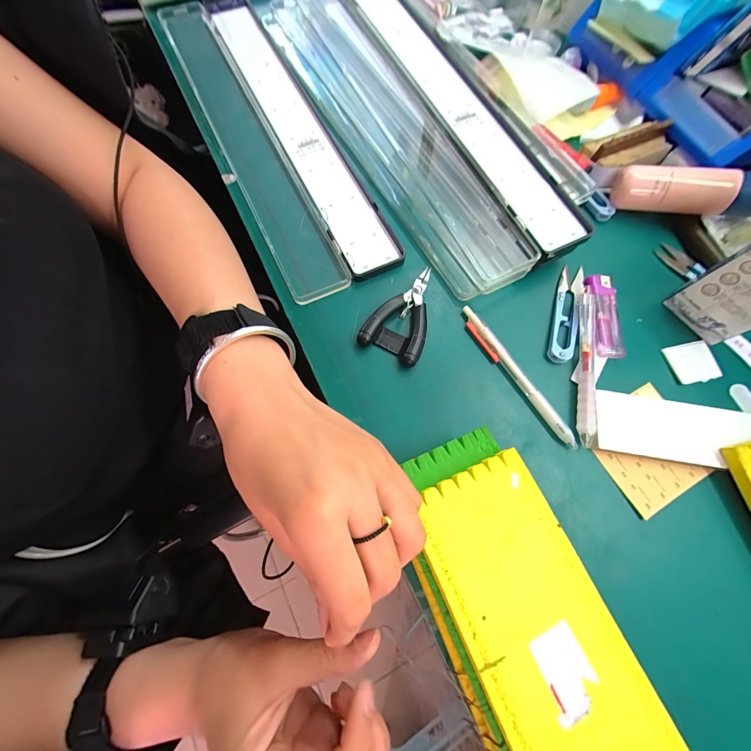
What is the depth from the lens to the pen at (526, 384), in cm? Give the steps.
Edge pixels: (462, 309), (574, 447)
Actual size parallel to the image plane ≈ 14.9 cm
Size in the image = sqrt((574 - 462)^2 + (447 - 309)^2) = 178 px
Focal length ≈ 320 px
Depth = focal length * actual size / size in the image = 320 * 14.9 / 178 = 26.8 cm
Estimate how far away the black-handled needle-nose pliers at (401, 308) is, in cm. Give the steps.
Edge pixels: (430, 268), (390, 353)
Actual size parallel to the image plane ≈ 8.2 cm
Size in the image = sqrt((430 - 390)^2 + (353 - 268)^2) = 94 px
Depth = focal length * actual size / size in the image = 320 * 8.2 / 94 = 27.9 cm
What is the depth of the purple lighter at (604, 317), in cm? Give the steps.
Edge pixels: (597, 274), (611, 359)
Actual size parallel to the image plane ≈ 7.6 cm
Size in the image = sqrt((611 - 597)^2 + (359 - 274)^2) = 86 px
Depth = focal length * actual size / size in the image = 320 * 7.6 / 86 = 28.3 cm
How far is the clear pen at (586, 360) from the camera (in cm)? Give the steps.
Edge pixels: (586, 291), (586, 448)
Actual size parallel to the image plane ≈ 13.2 cm
Size in the image = 448 - 291 = 157 px
Depth = focal length * actual size / size in the image = 320 * 13.2 / 157 = 26.9 cm
